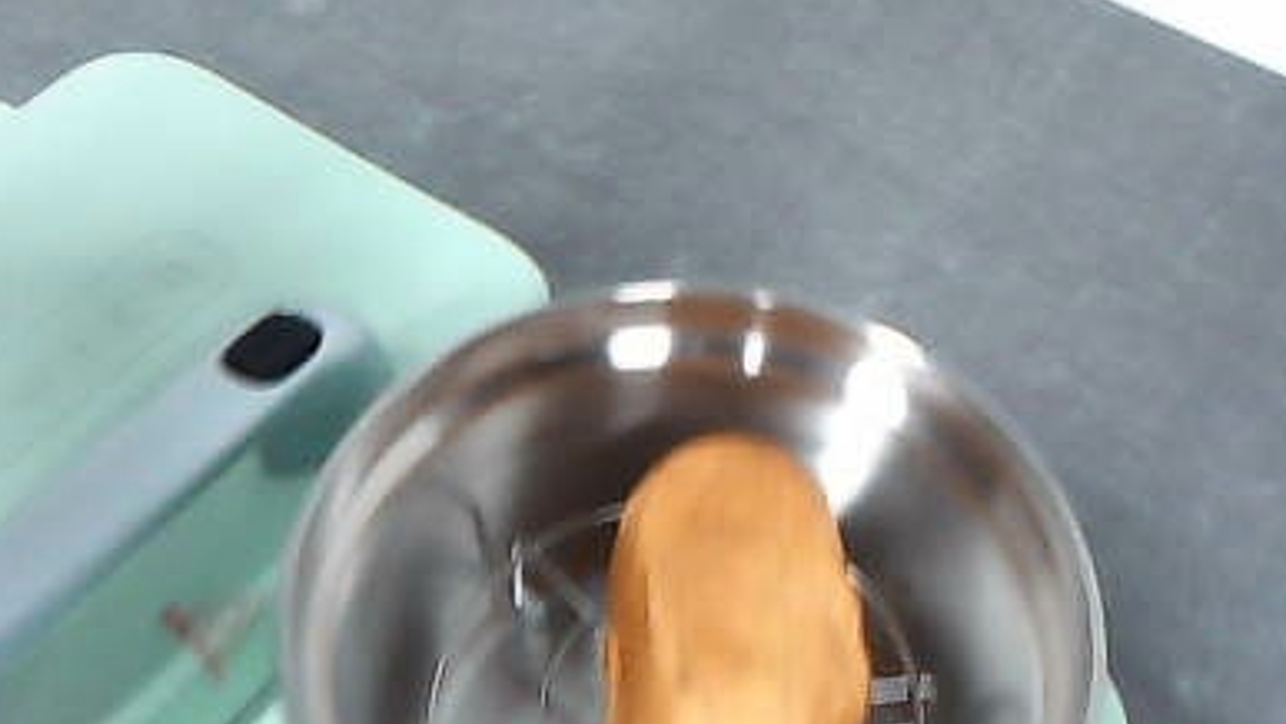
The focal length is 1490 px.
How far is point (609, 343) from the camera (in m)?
0.32
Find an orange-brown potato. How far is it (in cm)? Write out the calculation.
Pixel: (732, 635)
Opposite edges: (606, 654), (865, 654)
Size in the image = 865 − 606 = 259 px
Real size ≈ 5.2 cm
Depth = focal length × real size ÷ size in the image = 1490 × 5.2 ÷ 259 = 29.9 cm
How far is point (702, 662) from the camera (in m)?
0.28
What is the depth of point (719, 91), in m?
0.57
